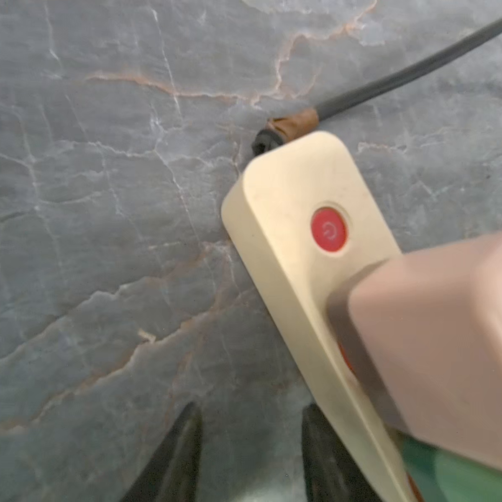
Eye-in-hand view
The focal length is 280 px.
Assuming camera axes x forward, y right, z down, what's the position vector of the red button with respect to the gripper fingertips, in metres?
(-0.002, 0.026, -0.058)
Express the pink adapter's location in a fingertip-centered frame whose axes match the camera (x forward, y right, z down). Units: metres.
(-0.045, 0.037, -0.035)
